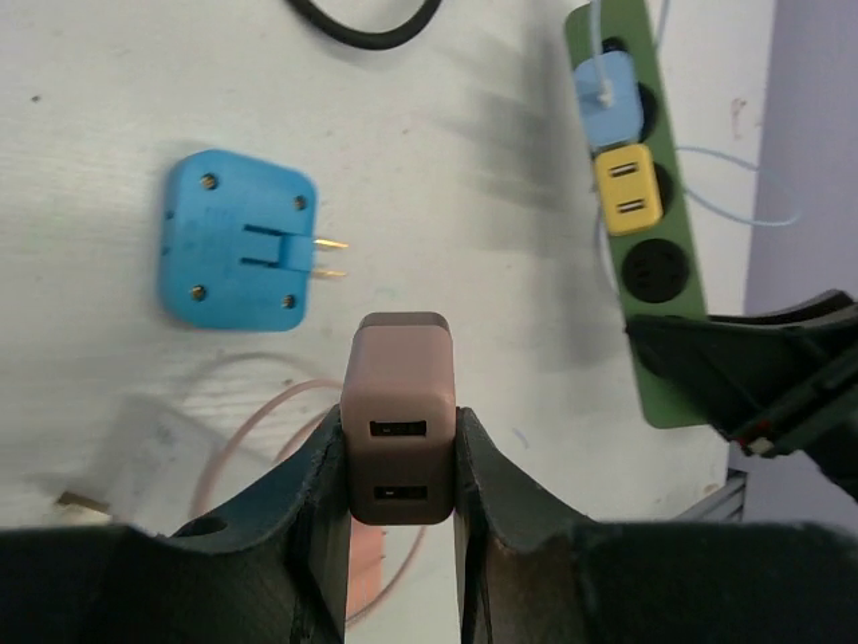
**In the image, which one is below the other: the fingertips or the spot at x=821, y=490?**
the spot at x=821, y=490

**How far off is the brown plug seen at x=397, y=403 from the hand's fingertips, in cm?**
3.7

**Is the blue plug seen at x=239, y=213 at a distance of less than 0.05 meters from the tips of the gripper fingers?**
no

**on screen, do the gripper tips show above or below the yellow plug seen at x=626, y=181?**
below

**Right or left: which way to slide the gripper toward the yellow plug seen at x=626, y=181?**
right

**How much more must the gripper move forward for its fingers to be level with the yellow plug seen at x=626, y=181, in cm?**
14.8

